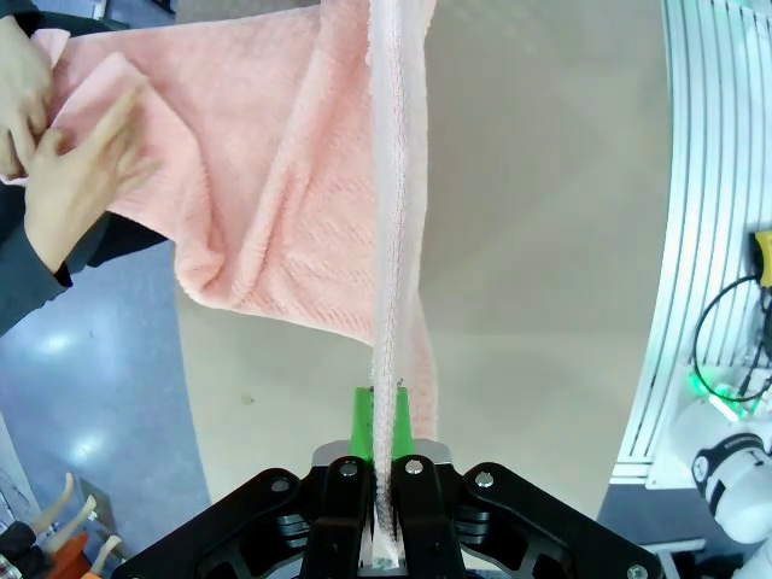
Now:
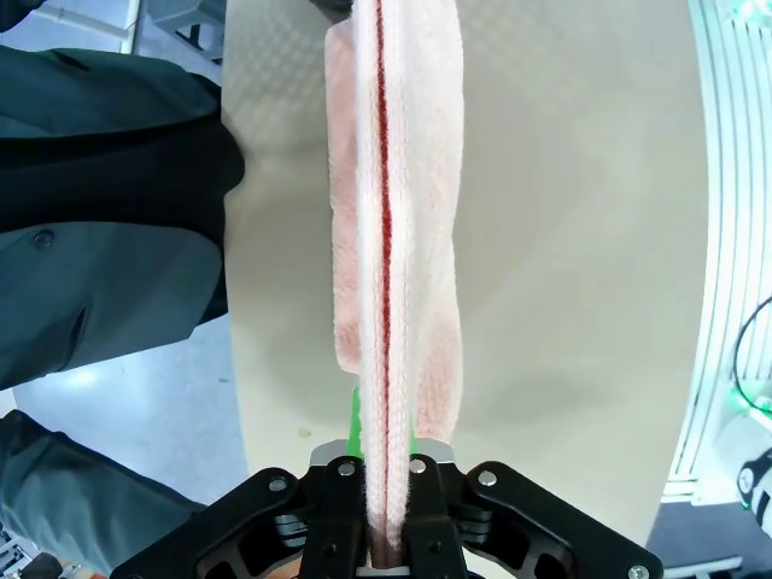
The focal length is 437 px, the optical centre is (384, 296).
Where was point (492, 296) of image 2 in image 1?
[434, 267]
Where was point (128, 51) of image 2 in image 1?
[101, 14]
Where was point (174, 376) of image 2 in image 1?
[140, 341]
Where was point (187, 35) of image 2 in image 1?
[159, 1]
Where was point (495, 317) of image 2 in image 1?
[436, 289]
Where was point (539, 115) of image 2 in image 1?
[490, 83]
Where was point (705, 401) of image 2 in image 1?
[662, 383]
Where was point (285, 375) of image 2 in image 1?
[229, 342]
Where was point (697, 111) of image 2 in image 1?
[661, 87]
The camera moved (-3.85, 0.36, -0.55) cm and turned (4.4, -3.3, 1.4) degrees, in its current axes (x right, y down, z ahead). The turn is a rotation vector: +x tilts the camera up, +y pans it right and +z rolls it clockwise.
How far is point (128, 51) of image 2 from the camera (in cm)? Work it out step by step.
Same point in image 1: (101, 14)
Lens distortion: too large to triangulate
Depth by eye ≈ 143.7 cm
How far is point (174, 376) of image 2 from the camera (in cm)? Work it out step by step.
Same point in image 1: (140, 341)
Lens distortion: too large to triangulate
Depth by eye ≈ 172.3 cm
